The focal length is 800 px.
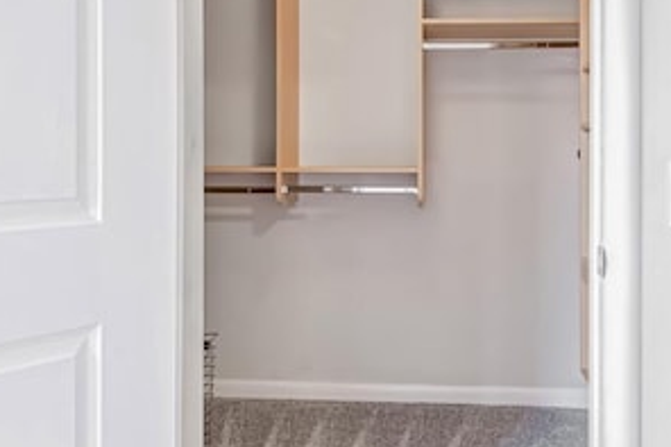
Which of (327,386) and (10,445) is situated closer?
(10,445)

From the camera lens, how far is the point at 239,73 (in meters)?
3.61

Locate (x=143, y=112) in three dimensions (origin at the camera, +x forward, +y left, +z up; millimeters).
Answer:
(1437, 334, 198)

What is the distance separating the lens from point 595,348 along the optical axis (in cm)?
148

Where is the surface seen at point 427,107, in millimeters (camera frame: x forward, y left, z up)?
(3466, -405, 507)

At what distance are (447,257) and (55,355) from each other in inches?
94.0

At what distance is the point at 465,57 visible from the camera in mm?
3400

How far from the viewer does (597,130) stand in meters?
1.43

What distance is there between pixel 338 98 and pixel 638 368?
231 centimetres

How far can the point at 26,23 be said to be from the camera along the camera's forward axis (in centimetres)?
125

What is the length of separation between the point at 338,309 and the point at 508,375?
80 centimetres

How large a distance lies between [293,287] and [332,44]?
109cm

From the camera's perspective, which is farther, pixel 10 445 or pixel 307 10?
pixel 307 10

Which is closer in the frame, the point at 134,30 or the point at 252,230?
the point at 134,30

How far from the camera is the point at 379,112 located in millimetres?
3509

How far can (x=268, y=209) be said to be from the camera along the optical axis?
3651mm

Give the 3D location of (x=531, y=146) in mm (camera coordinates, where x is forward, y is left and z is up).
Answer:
(3425, -856, 335)

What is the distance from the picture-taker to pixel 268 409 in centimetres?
357

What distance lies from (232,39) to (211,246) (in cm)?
93

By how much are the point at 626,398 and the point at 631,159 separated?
1.39 ft

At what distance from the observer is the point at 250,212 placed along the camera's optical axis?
3.67 meters
